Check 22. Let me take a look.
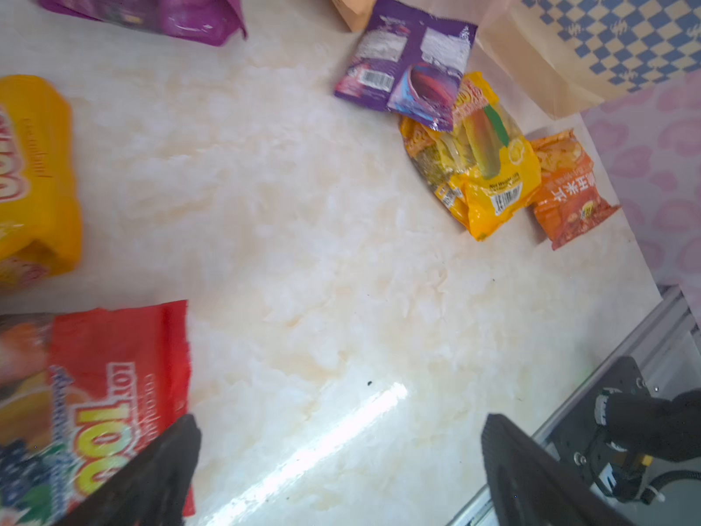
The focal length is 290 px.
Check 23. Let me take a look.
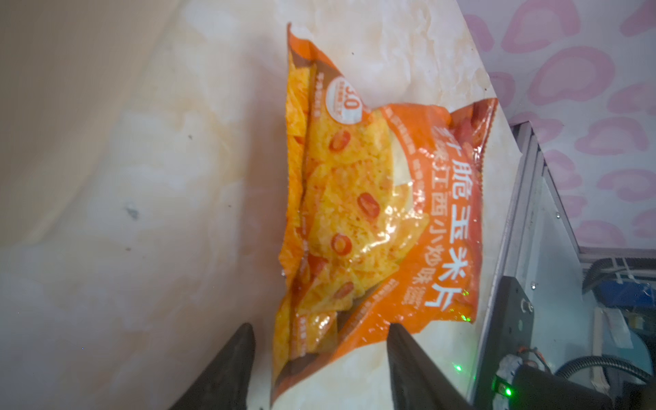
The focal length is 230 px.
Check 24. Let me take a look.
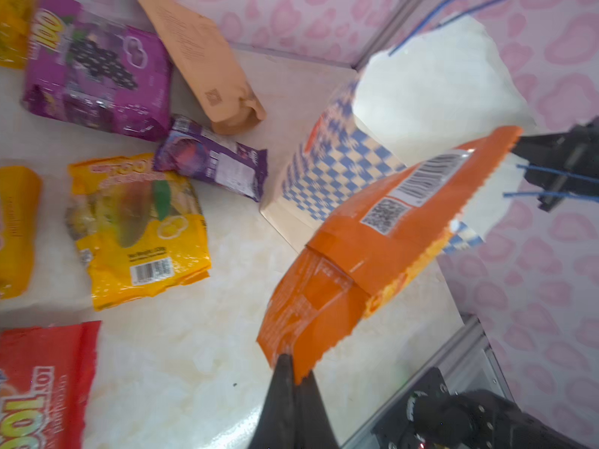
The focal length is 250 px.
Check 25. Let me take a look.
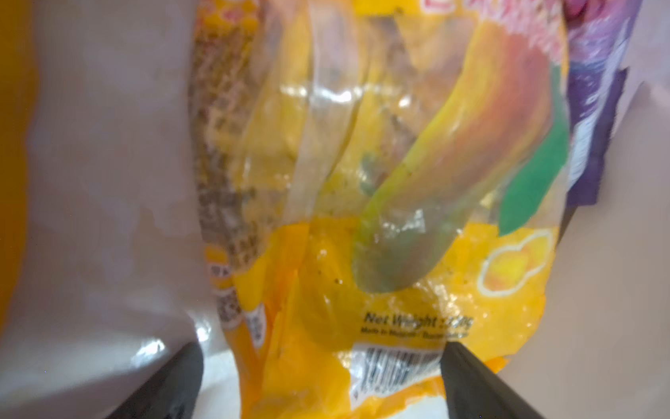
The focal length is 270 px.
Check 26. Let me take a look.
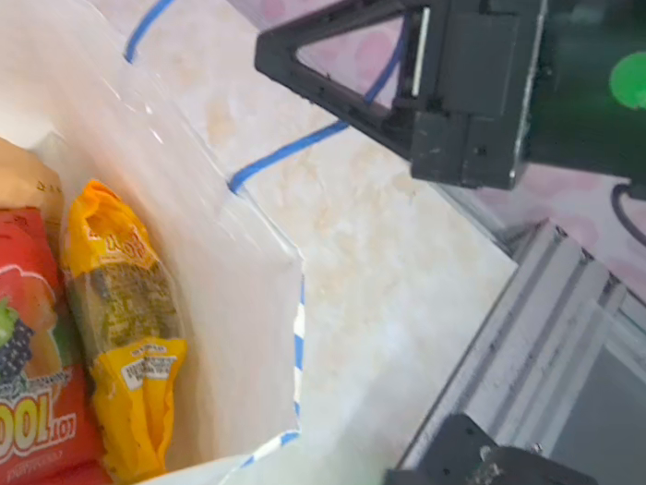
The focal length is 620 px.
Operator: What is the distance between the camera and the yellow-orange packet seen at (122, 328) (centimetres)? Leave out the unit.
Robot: 36.5
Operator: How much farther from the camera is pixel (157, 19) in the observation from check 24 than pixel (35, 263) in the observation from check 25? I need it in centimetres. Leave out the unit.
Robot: 29.9
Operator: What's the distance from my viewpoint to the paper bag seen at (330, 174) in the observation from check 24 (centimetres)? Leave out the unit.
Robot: 28.2
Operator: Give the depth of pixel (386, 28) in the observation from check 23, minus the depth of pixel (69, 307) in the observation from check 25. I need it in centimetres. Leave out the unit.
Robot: 9.2
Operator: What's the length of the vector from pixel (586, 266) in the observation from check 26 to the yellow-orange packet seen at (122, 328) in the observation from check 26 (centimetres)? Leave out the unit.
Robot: 51.3
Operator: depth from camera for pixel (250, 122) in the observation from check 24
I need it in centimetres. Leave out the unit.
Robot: 45.9
